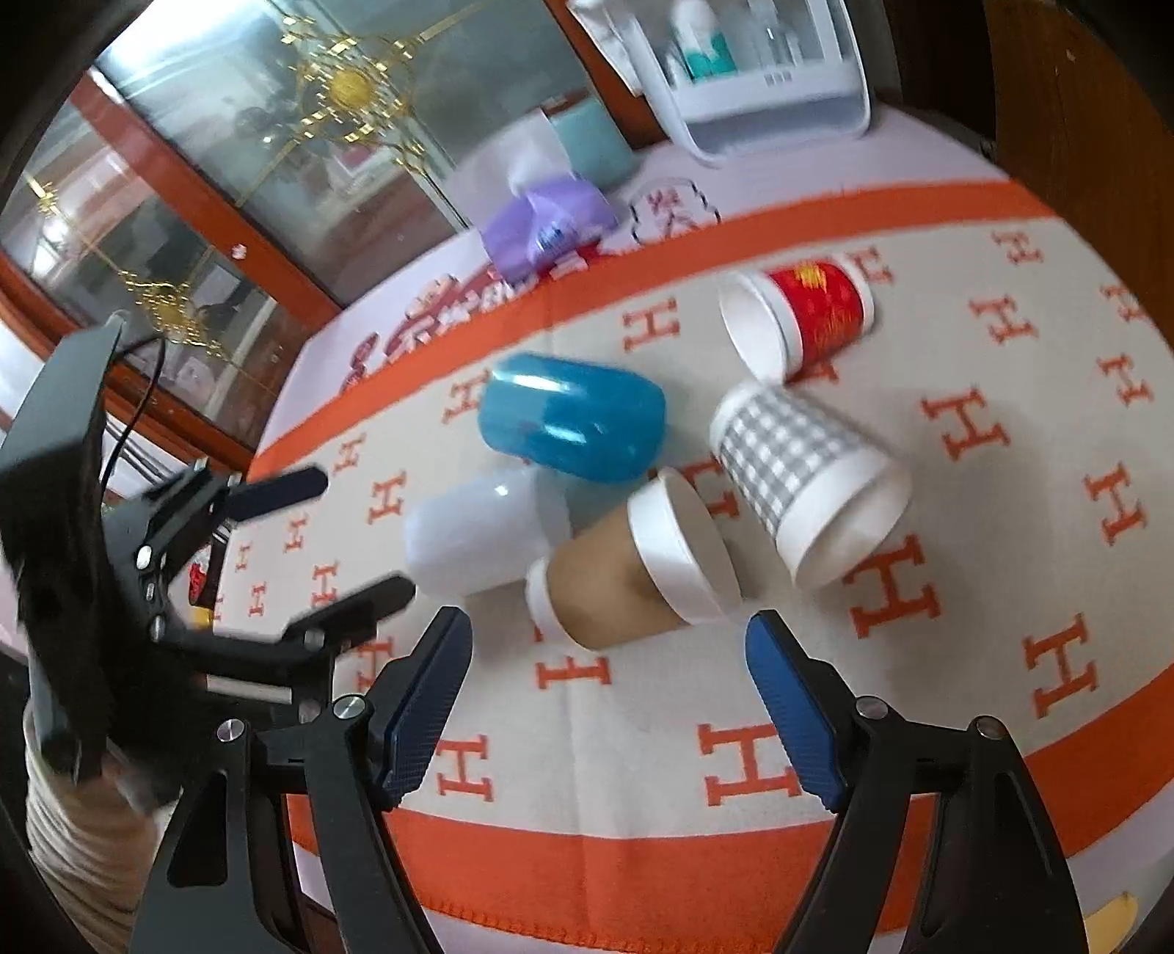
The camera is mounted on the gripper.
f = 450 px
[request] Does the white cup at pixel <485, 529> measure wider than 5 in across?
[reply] No
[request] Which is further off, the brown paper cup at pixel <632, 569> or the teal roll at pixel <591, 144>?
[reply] The teal roll
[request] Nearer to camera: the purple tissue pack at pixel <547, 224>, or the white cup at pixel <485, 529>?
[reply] The white cup
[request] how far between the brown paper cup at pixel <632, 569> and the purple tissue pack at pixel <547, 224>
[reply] 39.4 cm
